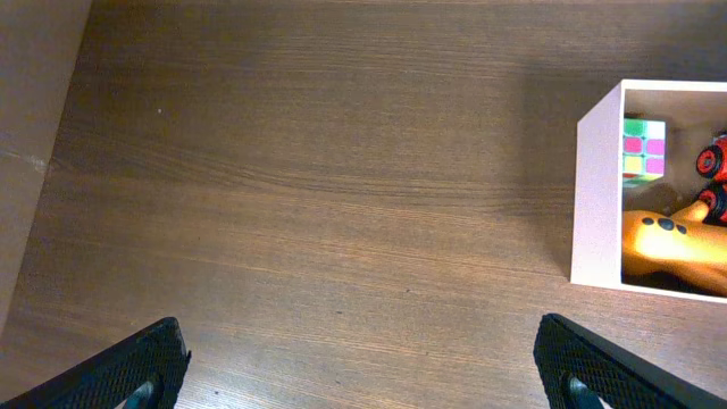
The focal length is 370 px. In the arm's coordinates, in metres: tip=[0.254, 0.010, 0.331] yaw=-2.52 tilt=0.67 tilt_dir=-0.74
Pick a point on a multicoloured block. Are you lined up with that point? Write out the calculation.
Multicoloured block: at (644, 132)
Where the gripper would land if it went straight down: (411, 292)
Error right in the image: about 0.234 m
Error up in the image: about 0.160 m
Image right, in the arm's axes = (cos(yaw), sin(yaw)) = (cos(-2.52), sin(-2.52)) = (-0.813, -0.582)
Image up, in the arm's axes = (-sin(yaw), cos(yaw)) = (0.582, -0.813)
Move = error right * image right + error up * image up = 0.234 * (-0.813, -0.582) + 0.160 * (0.582, -0.813) = (-0.097, -0.266) m
Goal = tip + move = (0.254, 0.010) + (-0.097, -0.266) = (0.157, -0.256) m
Length of the move = sqrt((-0.097)^2 + (-0.266)^2) = 0.283 m
Lined up (within 0.02 m)? 0.283 >= 0.02, so no
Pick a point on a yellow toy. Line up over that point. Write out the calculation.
Yellow toy: at (673, 244)
Where the gripper would land if it went straight down: (411, 292)
Error right in the image: about 0.240 m
Error up in the image: about 0.048 m
Image right, in the arm's axes = (cos(yaw), sin(yaw)) = (cos(-2.52), sin(-2.52)) = (-0.813, -0.582)
Image up, in the arm's axes = (-sin(yaw), cos(yaw)) = (0.582, -0.813)
Move = error right * image right + error up * image up = 0.240 * (-0.813, -0.582) + 0.048 * (0.582, -0.813) = (-0.167, -0.179) m
Goal = tip + move = (0.254, 0.010) + (-0.167, -0.179) = (0.087, -0.169) m
Length of the move = sqrt((-0.167)^2 + (-0.179)^2) = 0.245 m
Lined up already (within 0.02 m)? 0.245 >= 0.02, so no
